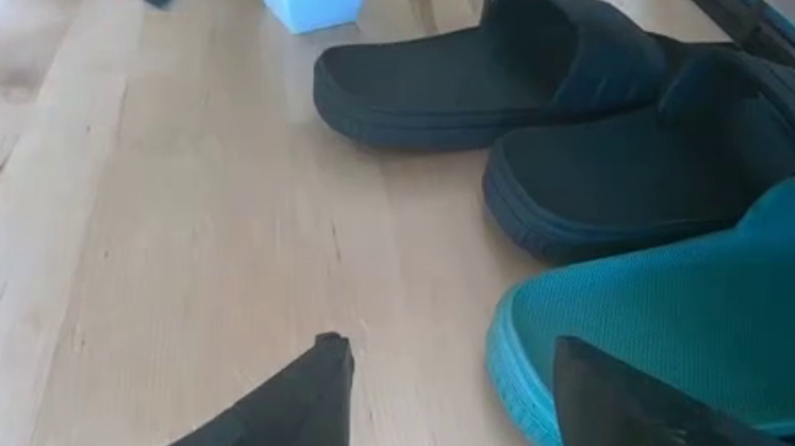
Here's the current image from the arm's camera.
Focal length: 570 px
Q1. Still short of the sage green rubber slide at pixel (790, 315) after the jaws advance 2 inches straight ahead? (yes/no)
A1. yes

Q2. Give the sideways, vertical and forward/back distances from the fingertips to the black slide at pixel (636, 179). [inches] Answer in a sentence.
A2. 3.9 inches right, 0.3 inches up and 6.6 inches forward to get there.

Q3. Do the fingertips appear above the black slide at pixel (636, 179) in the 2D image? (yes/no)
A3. No.

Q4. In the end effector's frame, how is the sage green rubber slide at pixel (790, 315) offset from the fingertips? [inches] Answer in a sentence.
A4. In the gripper's own frame, the offset from the fingertips to the sage green rubber slide at pixel (790, 315) is 5.8 inches right, 1.5 inches down and 4.5 inches forward.

